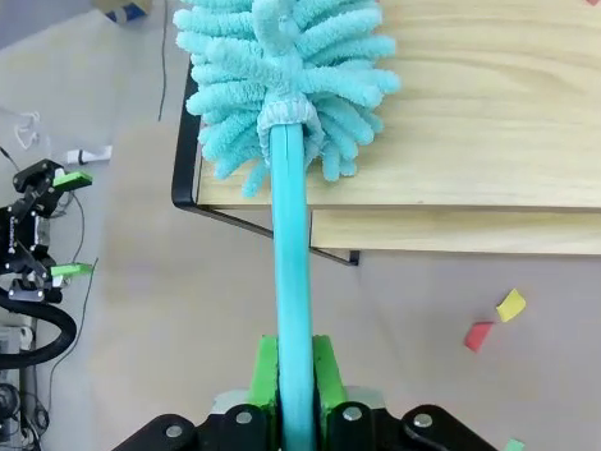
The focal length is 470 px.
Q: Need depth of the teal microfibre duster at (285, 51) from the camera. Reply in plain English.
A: The depth of the teal microfibre duster at (285, 51) is 12.8cm.
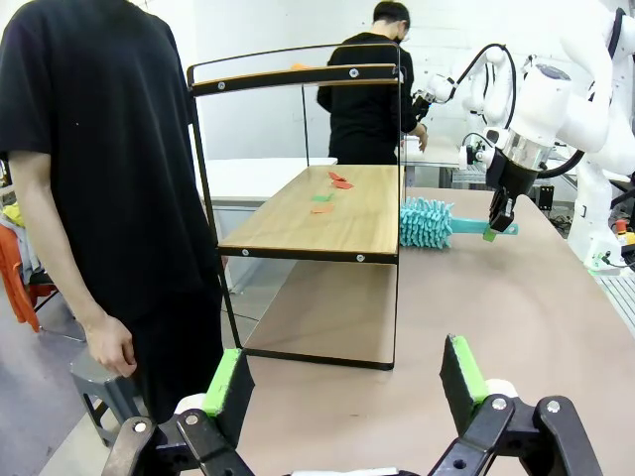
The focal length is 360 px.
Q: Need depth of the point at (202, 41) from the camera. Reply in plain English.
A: The depth of the point at (202, 41) is 172.0cm.
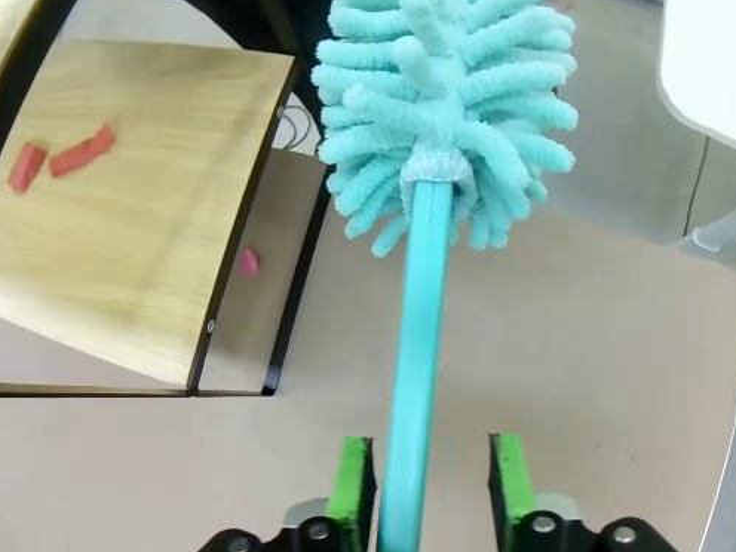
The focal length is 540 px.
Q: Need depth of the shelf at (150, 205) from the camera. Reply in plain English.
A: The depth of the shelf at (150, 205) is 30.9cm.
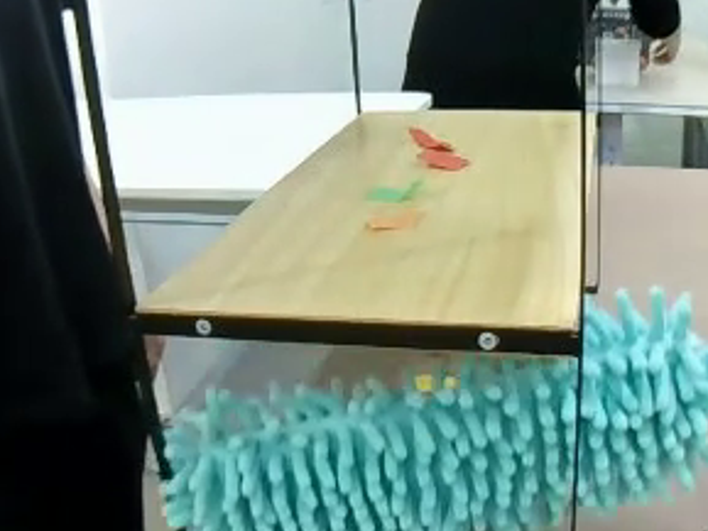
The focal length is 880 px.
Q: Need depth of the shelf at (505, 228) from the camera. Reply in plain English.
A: The depth of the shelf at (505, 228) is 45.6cm.
